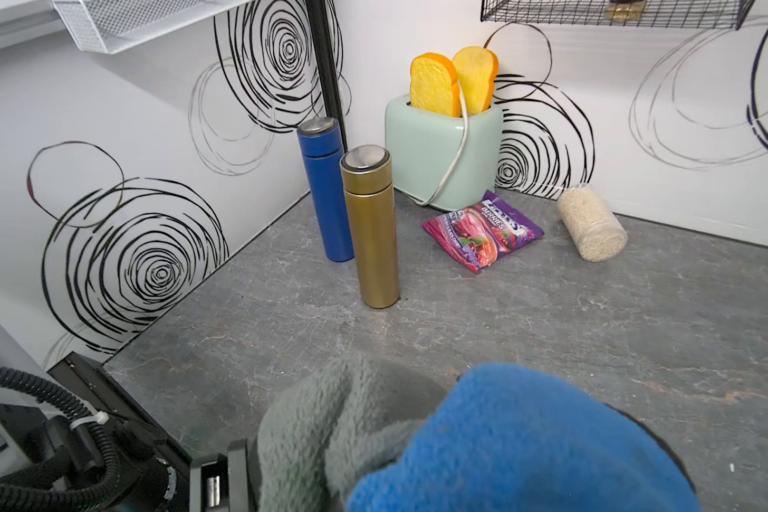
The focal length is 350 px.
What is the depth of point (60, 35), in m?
0.46
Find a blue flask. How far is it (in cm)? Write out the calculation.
Pixel: (319, 135)
Opposite edges: (315, 118), (344, 260)
Apparent span = √((344 - 315)² + (260 - 118)²) = 145 px
True span ≈ 22.4 cm
Distance = focal length · true span / apparent span = 350 · 22.4 / 145 = 54.1 cm
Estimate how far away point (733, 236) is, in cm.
59.2
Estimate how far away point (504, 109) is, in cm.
68.3
